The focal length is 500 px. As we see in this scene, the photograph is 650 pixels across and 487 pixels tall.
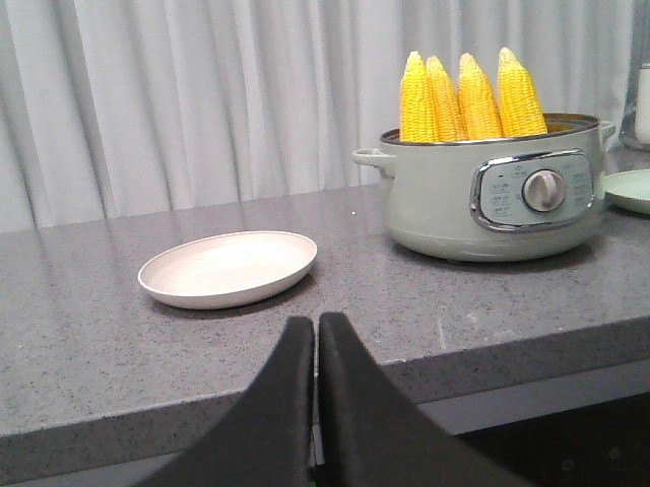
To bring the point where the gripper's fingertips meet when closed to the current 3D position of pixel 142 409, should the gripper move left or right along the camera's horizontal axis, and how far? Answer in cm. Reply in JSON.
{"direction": "left", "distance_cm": 11.9}

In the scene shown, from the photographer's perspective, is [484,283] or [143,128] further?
[143,128]

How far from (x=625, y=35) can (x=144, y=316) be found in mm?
1045

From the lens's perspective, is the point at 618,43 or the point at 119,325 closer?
the point at 119,325

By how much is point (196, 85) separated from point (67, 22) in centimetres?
23.3

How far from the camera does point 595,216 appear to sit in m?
0.511

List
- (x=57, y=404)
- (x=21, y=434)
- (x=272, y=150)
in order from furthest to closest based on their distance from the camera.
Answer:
1. (x=272, y=150)
2. (x=57, y=404)
3. (x=21, y=434)

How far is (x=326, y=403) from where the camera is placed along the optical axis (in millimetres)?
100

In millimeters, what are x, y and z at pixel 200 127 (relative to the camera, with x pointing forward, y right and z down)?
(929, -202, -177)

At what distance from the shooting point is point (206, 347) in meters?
0.431

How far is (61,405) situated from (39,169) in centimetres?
67.0

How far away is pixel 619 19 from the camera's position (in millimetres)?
1006

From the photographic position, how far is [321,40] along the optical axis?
906 mm

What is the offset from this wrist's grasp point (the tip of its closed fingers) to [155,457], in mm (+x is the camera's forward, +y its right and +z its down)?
(250, -112, 139)

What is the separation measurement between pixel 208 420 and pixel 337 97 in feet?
2.351

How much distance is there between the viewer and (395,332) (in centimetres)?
42.1

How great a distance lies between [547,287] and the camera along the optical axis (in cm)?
47.0

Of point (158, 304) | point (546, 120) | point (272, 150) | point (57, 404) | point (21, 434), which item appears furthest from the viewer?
point (272, 150)

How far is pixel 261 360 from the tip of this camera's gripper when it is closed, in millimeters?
294

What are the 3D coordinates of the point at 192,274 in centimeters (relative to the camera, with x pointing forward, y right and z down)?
(58.0, -13.6, 5.8)

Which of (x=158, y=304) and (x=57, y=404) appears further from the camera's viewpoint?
(x=158, y=304)

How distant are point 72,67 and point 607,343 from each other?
0.890 meters

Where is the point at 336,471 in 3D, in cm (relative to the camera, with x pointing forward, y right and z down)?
(7.7, 0.4, 3.7)

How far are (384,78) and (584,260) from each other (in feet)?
1.802

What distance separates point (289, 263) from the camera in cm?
57.7

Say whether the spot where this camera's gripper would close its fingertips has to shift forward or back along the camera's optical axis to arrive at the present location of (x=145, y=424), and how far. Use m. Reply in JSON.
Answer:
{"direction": "forward", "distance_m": 0.242}

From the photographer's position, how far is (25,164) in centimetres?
92.6
